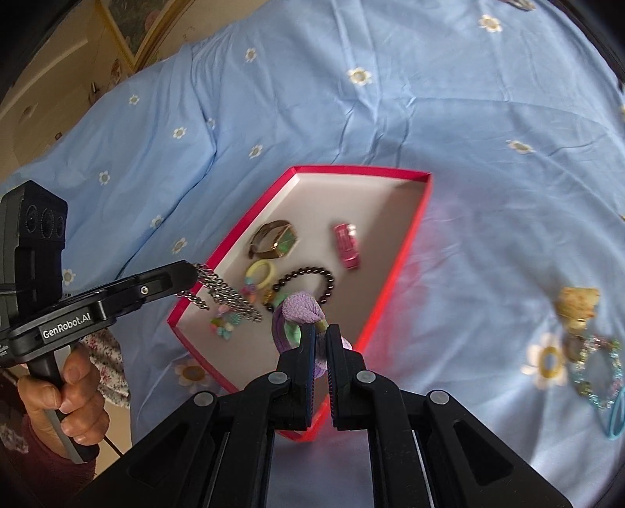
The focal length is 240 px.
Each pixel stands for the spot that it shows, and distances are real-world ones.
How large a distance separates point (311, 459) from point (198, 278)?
152mm

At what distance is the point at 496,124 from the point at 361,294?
37.4 centimetres

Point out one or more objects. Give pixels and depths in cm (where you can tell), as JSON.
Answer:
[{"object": "blue band", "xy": [615, 420]}, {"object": "silver chain", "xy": [226, 294]}, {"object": "pink clip", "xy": [347, 245], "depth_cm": 23.6}, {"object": "gold hair clip", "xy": [577, 303]}, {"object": "gold watch", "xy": [275, 239], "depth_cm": 26.4}, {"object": "dark bead bracelet", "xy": [308, 281]}]

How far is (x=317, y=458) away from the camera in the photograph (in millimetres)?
129

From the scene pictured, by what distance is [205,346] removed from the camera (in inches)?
9.21

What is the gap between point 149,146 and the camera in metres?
0.58

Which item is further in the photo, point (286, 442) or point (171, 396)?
point (171, 396)

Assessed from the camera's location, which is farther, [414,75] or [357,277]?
[414,75]

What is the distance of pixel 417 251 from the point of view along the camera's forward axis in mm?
215

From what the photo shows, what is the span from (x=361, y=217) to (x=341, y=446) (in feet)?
0.74

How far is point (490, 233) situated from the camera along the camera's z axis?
19.1 cm

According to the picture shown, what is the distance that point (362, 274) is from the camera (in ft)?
0.72

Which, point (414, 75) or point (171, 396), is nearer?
point (171, 396)

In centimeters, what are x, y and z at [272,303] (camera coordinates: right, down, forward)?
(-4.6, 3.5, 23.7)

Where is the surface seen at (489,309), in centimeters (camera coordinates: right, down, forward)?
(13.5, 3.3, 15.1)

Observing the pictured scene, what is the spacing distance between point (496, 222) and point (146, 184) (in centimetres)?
82.9

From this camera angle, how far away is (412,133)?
34.3 centimetres

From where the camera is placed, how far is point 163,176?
0.59 m
